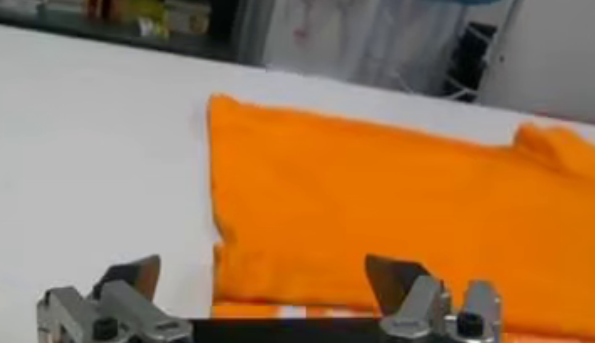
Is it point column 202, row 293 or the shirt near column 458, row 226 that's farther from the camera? The shirt near column 458, row 226.
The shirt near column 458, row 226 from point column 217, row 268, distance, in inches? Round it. 8 inches.
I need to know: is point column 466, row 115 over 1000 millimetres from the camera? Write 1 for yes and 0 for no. 0
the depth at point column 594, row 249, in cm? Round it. 44 centimetres.
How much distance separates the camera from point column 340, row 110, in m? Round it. 0.56 metres.
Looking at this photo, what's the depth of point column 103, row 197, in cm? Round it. 34 centimetres.
